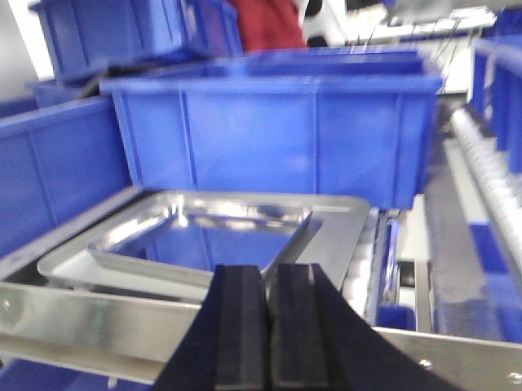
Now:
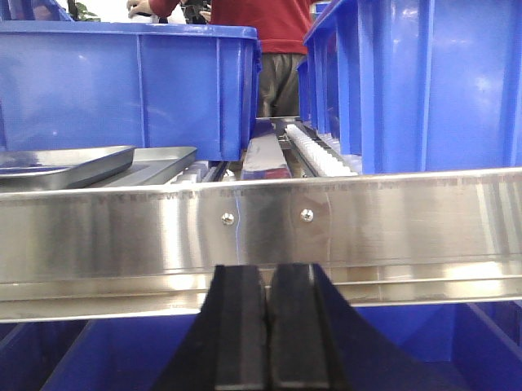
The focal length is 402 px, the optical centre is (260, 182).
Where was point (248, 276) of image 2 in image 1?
on the gripper
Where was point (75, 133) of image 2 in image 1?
[252, 178]
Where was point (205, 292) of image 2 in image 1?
out of view
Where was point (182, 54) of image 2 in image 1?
[359, 107]
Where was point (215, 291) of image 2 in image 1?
on the gripper
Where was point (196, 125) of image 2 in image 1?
[369, 176]
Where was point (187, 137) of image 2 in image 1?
[357, 186]
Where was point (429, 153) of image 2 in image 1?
out of view
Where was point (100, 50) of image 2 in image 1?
[278, 104]
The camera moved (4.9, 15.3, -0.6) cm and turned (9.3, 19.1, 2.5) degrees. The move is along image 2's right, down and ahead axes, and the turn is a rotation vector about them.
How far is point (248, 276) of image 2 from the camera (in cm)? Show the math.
In image 1: it moves with the camera, so can't triangulate
Estimated depth ≈ 10.5 cm
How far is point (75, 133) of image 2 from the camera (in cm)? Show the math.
In image 1: (252, 178)
Lens distortion: small
With the camera's turn undone = (252, 178) rotated by (-9.3, -19.1, -2.5) degrees = (112, 250)
Parallax in y = 250 − 133 = 117 px
Pixels from centre = 250 − 182 = 68 px
Depth = (focal length × move down − pixels from centre × move ahead) / parallax = (402 × 15.3 − 68 × (-0.6)) / 117 = (6150.6 − (-40.8)) / 117 = 6191.4 / 117 = 52.9 cm
